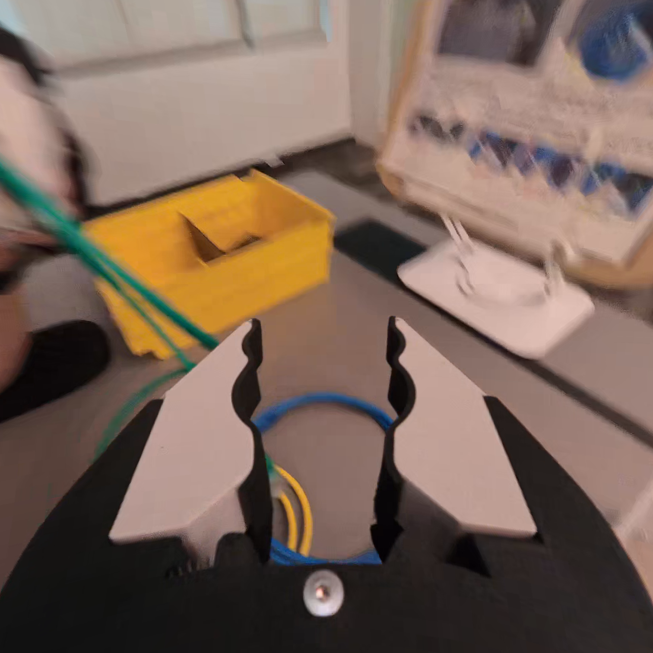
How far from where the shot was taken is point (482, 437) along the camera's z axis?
0.260 ft

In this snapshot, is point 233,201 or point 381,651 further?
point 233,201

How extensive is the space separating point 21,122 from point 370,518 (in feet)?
1.059

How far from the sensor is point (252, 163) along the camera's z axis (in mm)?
3067

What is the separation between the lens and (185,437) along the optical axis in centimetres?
8.0

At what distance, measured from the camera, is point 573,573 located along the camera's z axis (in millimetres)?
53

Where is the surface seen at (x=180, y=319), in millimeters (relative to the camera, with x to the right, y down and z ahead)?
(-68, -2, 165)

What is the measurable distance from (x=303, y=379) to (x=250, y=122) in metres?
3.066

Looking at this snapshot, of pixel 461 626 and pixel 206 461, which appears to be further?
pixel 206 461

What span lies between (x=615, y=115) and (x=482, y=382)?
0.836 feet

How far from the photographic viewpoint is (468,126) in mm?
375

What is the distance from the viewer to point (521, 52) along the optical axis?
1.086 ft

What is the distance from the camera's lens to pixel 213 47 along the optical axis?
258.7cm

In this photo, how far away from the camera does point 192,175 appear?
2.820m

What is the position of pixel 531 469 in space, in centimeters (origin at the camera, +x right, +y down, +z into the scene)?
(4.3, 3.1, 7.1)

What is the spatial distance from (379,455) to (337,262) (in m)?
0.340

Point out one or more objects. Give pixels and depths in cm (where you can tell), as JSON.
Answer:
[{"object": "blue cord", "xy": [318, 400]}, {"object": "yellow bin", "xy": [219, 259]}, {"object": "white stand", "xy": [497, 299], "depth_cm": 47.3}, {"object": "yellow cord", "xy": [308, 515]}]

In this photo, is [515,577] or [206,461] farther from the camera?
[206,461]
